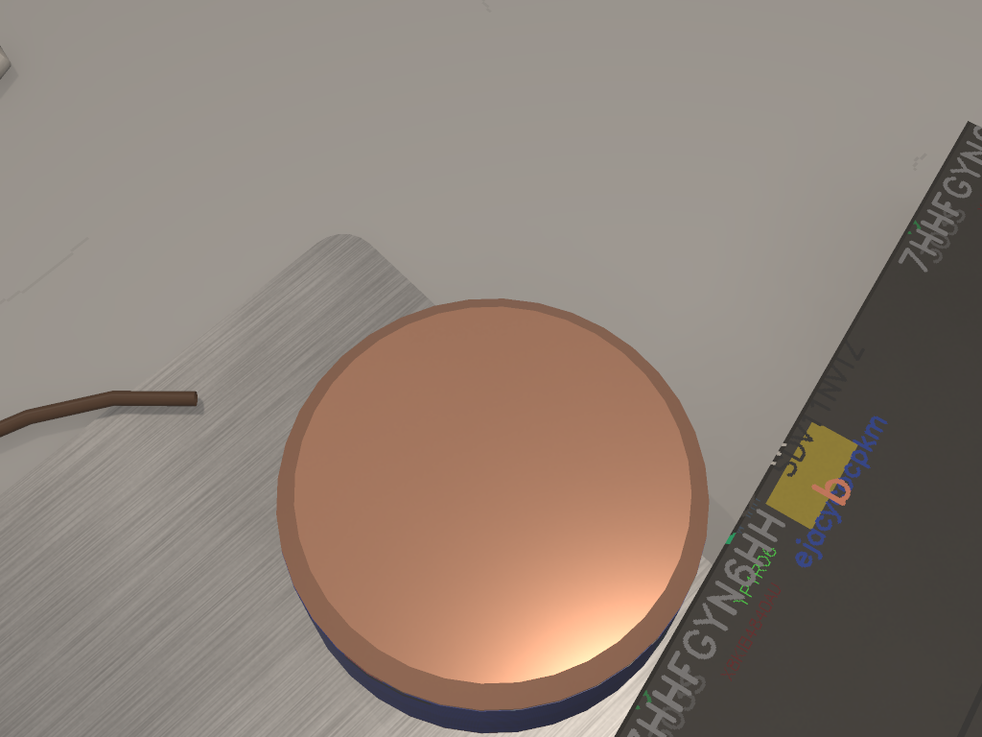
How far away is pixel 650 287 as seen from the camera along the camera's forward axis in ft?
1.01

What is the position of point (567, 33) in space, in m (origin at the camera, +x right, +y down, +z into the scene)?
(0.020, -0.089, 0.339)

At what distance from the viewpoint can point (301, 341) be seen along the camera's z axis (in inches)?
11.82

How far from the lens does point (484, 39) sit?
338 millimetres

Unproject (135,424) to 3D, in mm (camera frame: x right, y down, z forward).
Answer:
(-81, 13, 291)

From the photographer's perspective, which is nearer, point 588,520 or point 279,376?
point 588,520

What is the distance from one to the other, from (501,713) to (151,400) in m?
0.11

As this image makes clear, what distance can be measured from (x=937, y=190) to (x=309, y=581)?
15.9 cm

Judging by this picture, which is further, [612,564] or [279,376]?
[279,376]

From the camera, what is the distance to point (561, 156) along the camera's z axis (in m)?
0.32

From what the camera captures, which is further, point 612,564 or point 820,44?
point 820,44

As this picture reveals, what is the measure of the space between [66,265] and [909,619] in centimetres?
20.7

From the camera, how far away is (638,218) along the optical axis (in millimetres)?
316

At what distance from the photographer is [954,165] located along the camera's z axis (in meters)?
0.28

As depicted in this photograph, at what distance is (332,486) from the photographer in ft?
0.81

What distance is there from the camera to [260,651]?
10.63 inches

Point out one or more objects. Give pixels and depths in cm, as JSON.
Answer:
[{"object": "can", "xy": [492, 513], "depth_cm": 24.6}]
